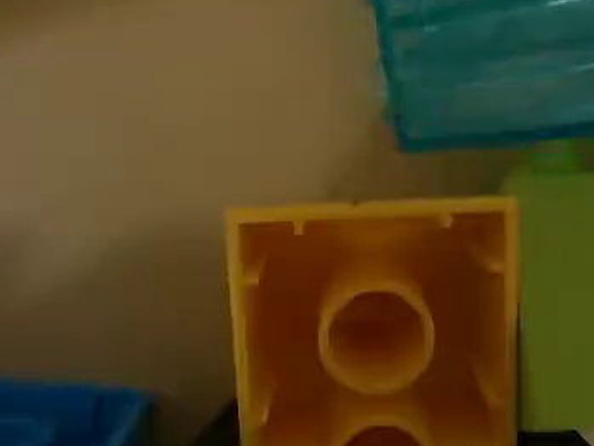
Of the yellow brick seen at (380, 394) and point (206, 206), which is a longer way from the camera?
Point (206, 206)
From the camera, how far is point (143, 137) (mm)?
95 mm
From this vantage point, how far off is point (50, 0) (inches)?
4 in
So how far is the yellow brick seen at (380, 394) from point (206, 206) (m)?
0.04 m
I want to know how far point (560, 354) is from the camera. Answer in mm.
72 mm
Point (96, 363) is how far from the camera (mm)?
101 mm
